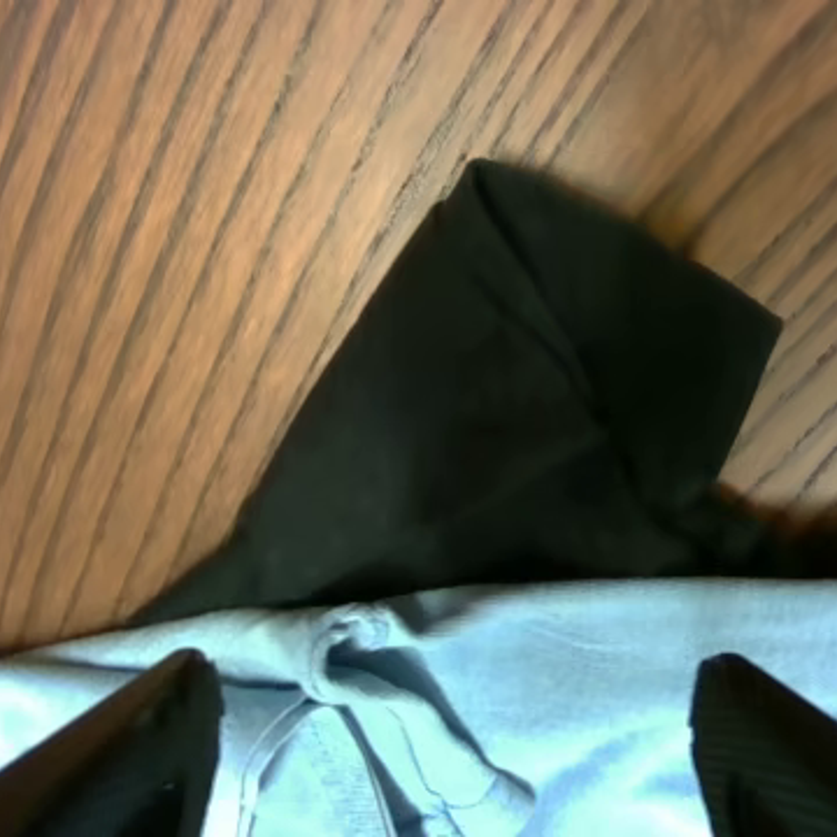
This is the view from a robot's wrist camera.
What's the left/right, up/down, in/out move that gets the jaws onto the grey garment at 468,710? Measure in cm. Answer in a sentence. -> You'd move 0.3 centimeters right, 6.7 centimeters down and 6.2 centimeters forward.
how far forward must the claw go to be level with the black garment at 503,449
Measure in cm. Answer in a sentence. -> I'd say 7.5 centimeters.
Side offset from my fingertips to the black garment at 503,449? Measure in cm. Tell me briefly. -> About 1.0 centimeters right, I think.
